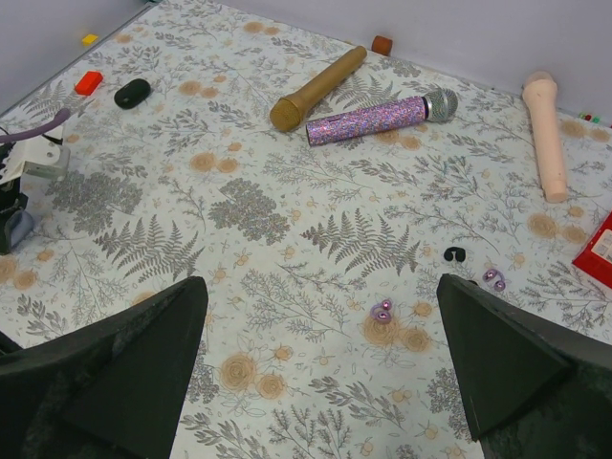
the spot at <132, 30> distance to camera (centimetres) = 85
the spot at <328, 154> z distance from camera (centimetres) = 63
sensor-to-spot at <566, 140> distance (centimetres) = 62
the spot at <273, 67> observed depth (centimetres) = 75
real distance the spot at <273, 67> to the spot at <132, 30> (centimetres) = 33
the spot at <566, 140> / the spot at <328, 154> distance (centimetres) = 37
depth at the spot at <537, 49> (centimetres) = 62
